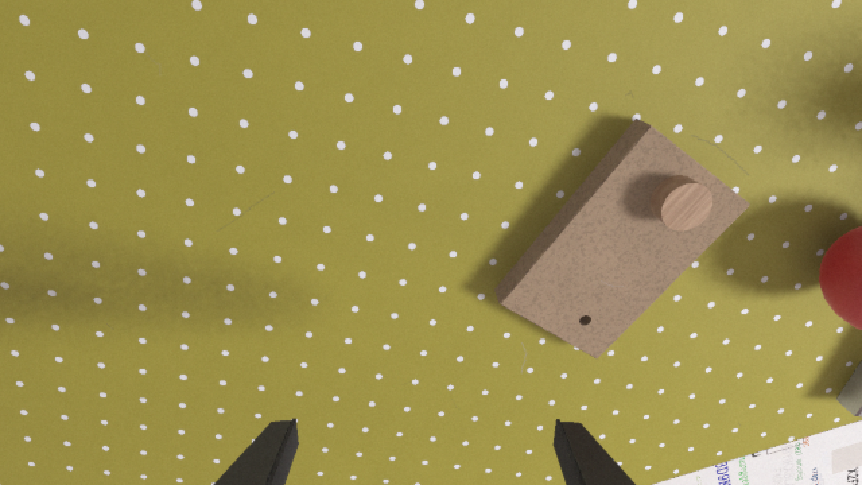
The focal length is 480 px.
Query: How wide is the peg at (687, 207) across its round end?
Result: about 1.7 cm
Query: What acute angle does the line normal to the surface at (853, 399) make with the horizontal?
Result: about 0 degrees
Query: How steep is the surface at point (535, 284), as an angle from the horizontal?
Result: about 0 degrees
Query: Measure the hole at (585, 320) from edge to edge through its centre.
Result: about 0.5 cm
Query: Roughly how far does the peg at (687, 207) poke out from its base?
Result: about 0.8 cm
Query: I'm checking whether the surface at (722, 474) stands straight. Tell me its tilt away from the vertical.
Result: about 90 degrees
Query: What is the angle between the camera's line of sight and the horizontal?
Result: about 64 degrees
